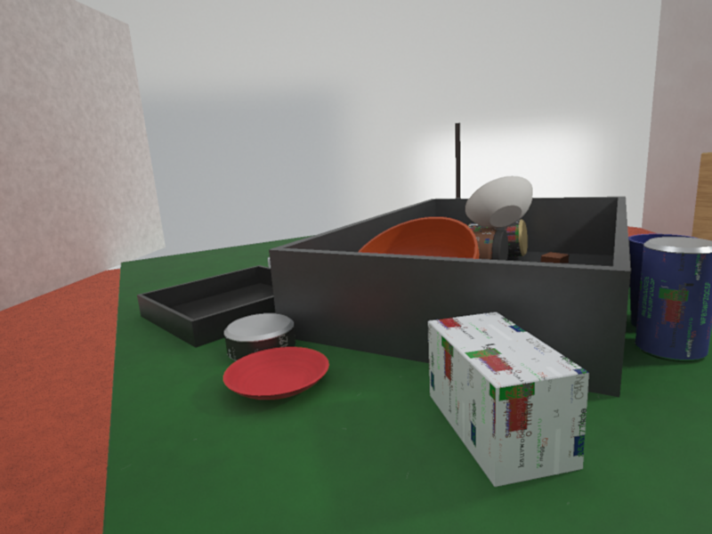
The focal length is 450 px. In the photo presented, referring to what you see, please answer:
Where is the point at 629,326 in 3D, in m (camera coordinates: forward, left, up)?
(0.574, -0.346, -0.075)

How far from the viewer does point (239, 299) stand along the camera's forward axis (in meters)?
0.780

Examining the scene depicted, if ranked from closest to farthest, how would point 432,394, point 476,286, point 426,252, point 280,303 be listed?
point 432,394 → point 476,286 → point 280,303 → point 426,252

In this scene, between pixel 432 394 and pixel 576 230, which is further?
pixel 576 230

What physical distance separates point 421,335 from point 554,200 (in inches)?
23.47

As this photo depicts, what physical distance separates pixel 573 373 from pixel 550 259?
0.531 meters

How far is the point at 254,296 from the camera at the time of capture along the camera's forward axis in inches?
31.11

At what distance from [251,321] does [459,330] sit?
28.7 centimetres

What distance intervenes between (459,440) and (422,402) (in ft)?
0.210

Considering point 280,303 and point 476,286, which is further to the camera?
point 280,303

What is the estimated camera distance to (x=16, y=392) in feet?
6.777

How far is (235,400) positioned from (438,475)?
219mm

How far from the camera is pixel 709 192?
1.890 meters

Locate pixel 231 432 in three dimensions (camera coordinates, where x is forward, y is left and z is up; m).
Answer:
(0.401, 0.110, -0.147)

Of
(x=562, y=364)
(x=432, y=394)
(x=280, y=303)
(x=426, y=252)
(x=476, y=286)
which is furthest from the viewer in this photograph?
(x=426, y=252)

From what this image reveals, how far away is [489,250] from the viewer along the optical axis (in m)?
0.817

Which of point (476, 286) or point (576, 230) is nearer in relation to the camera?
point (476, 286)

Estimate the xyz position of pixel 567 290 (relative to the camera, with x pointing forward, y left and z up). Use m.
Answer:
(0.418, -0.194, -0.022)

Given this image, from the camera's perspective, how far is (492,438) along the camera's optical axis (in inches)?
12.26

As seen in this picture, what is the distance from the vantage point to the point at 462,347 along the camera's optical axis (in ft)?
1.183

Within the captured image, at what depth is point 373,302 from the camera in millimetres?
525

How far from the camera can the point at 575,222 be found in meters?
0.935

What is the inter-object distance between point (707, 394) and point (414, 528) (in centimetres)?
31.3
